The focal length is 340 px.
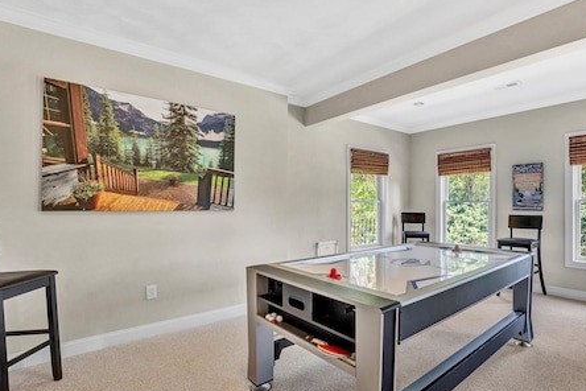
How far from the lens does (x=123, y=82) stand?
2870 mm

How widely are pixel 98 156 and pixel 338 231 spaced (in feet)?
9.14

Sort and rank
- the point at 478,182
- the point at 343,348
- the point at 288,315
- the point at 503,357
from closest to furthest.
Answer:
1. the point at 343,348
2. the point at 288,315
3. the point at 503,357
4. the point at 478,182

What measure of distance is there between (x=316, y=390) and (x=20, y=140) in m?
2.54

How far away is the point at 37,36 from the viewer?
102 inches

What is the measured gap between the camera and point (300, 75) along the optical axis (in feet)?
11.1

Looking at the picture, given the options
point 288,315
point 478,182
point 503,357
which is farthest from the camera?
point 478,182

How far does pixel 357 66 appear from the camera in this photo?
3.12m

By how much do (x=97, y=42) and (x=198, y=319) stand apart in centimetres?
237

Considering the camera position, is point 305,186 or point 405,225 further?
point 405,225

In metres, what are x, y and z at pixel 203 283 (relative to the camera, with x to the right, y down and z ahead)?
(-0.80, 0.83, 3.19)

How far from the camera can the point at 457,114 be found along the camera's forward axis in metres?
4.51

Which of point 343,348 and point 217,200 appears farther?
point 217,200

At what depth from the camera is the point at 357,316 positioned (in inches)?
50.4

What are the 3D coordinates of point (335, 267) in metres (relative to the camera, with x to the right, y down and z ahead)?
(0.28, 0.45, 2.03)

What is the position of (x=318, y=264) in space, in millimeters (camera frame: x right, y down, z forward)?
(178, 447, 2111)

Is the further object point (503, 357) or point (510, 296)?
point (510, 296)

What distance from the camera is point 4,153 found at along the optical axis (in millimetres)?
2454

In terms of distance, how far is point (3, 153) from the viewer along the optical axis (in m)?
2.45

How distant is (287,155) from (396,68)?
1493 mm

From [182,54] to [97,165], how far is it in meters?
1.16

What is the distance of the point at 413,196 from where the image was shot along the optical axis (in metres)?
5.36

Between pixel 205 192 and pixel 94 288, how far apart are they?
1133mm
